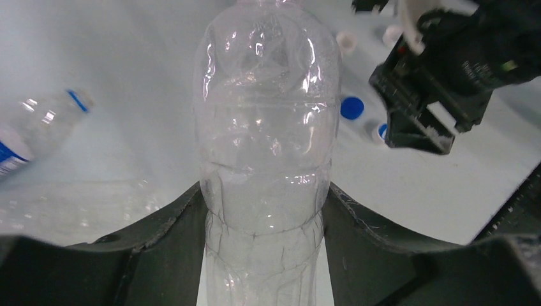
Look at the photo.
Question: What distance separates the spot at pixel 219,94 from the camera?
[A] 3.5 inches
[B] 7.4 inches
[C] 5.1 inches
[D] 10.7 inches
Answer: A

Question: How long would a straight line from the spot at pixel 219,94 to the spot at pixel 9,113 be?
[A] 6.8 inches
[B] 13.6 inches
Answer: B

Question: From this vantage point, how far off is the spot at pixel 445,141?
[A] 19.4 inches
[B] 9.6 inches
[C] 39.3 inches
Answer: B

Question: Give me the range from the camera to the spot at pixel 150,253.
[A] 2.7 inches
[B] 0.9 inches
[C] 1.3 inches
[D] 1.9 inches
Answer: A

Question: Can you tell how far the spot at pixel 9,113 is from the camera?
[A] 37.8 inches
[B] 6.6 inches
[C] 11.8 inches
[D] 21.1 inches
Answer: C

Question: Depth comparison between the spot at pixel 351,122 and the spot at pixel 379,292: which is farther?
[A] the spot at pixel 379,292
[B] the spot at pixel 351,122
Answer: B

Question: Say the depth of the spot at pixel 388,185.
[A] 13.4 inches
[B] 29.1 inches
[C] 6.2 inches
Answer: A

